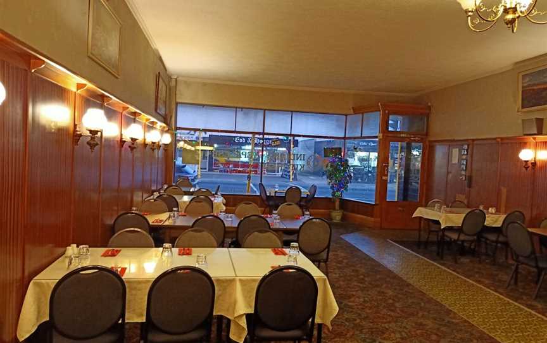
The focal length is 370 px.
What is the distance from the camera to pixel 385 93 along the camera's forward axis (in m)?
10.6

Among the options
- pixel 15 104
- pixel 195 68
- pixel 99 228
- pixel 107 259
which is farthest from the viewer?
pixel 195 68

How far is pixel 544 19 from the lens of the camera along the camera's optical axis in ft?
16.1

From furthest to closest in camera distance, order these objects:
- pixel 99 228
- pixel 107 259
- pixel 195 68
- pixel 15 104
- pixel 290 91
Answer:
pixel 290 91 → pixel 195 68 → pixel 99 228 → pixel 107 259 → pixel 15 104

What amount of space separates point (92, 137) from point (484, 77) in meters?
7.89

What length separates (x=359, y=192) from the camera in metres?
10.6

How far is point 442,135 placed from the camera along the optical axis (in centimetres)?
933

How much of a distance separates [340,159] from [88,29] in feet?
25.5

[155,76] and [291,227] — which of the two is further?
[155,76]

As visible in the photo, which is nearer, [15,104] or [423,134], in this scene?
[15,104]

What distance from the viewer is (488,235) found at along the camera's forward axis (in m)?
6.71

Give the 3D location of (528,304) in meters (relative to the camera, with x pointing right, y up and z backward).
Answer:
(3.33, -1.73, -4.79)

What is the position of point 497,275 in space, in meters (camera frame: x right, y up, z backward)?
(3.65, -1.70, -5.99)

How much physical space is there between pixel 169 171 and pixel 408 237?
6413mm

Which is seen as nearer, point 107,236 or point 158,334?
point 158,334

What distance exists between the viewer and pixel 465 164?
8.43 m

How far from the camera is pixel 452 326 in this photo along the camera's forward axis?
400 cm

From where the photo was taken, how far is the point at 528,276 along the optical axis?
602cm

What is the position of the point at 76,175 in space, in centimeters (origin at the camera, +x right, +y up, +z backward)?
(-189, -4, -352)

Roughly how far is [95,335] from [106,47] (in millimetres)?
3038

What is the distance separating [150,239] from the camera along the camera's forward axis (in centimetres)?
385

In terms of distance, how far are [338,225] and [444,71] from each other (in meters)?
4.54

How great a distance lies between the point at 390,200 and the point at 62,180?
8.38m
